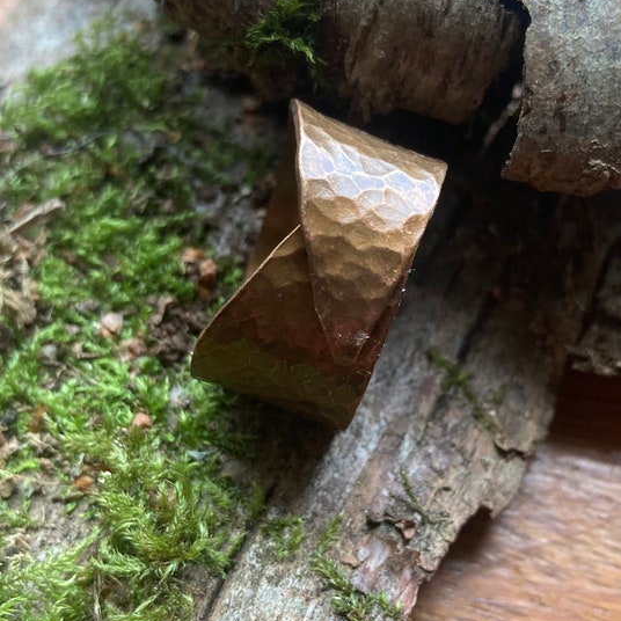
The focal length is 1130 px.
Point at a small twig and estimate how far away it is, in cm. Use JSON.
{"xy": [36, 214], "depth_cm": 9.5}
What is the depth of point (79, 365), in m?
0.09
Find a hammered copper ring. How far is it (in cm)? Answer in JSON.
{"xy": [323, 270], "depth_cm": 8.0}
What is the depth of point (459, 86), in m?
0.09
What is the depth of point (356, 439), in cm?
9.3
